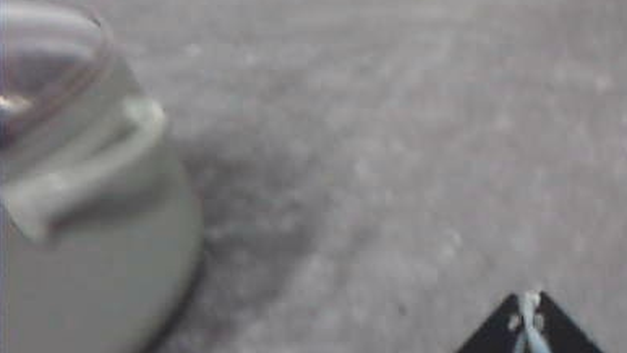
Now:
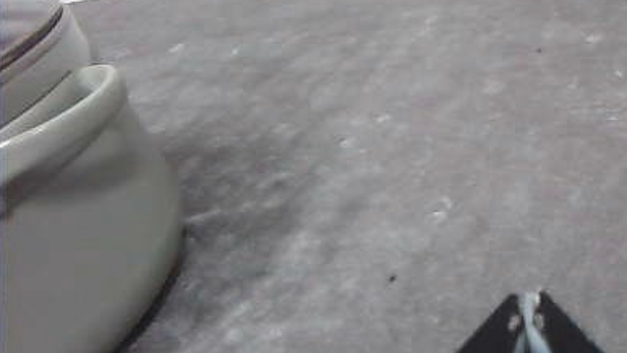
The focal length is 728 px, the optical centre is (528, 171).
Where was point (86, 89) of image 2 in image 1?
[132, 123]
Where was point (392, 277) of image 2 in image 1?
[402, 309]
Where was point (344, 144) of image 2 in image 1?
[357, 168]
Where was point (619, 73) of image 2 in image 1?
[626, 120]
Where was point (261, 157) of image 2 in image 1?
[276, 175]
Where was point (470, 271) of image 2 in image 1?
[477, 310]
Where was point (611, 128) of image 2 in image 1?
[616, 177]
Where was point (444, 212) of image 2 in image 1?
[454, 248]
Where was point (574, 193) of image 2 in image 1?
[578, 240]
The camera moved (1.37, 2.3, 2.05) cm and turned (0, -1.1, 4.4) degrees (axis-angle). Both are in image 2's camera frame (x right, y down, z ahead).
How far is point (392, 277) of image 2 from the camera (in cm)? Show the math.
Same point in image 1: (402, 309)
Lens distortion: small
Corrected for the turn = (402, 309) rotated by (0, 1.1, -4.4) degrees = (427, 317)
Parallax in y = 317 - 277 = 40 px
Pixels from centre = 317 - 171 = 146 px
Depth = (focal length * move down - pixels from centre * move ahead) / parallax = (728 * 2.3 - 146 * 2.05) / 40 = (1674.4 - 299.3) / 40 = 1375.1 / 40 = 34.4 cm
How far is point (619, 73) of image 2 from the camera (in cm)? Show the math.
Same point in image 1: (626, 120)
Lens distortion: small
Corrected for the turn = (626, 120) rotated by (0, 1.1, -4.4) degrees = (636, 112)
Parallax in y = 112 - 73 = 39 px
Pixels from centre = 112 - 171 = -59 px
Depth = (focal length * move down - pixels from centre * move ahead) / parallax = (728 * 2.3 - (-59) * 2.05) / 39 = (1674.4 - (-120.95)) / 39 = 1795.35 / 39 = 46.0 cm
